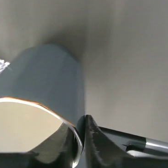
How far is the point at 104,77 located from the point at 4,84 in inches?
4.87

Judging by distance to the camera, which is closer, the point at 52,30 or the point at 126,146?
the point at 52,30

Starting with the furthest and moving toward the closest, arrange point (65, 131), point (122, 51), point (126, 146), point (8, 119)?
1. point (126, 146)
2. point (122, 51)
3. point (8, 119)
4. point (65, 131)

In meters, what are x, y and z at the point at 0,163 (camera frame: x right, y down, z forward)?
(-0.015, 0.014, 0.032)

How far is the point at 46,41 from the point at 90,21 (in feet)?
0.181

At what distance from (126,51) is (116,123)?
10.2 cm

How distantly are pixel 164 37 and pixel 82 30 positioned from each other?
0.266 feet

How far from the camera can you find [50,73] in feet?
0.449

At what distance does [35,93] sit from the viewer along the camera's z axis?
0.357ft

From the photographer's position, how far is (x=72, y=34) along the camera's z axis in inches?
7.67

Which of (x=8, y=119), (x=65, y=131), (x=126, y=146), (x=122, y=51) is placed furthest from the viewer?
(x=126, y=146)

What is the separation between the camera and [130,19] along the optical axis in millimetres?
174

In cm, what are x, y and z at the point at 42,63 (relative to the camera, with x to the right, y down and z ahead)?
(-3.3, -1.6, 14.6)

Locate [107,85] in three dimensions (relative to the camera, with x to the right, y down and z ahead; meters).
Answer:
(0.029, 0.001, 0.216)

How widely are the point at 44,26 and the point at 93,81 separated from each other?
8.3cm

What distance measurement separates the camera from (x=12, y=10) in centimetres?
19.7

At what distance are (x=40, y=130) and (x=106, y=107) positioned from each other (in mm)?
99

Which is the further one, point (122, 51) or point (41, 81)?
point (122, 51)

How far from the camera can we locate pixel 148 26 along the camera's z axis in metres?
0.173

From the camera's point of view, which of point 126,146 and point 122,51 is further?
point 126,146

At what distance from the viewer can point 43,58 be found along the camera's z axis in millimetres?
156

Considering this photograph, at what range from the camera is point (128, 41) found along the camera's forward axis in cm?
18.5

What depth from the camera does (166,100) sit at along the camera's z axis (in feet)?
0.684
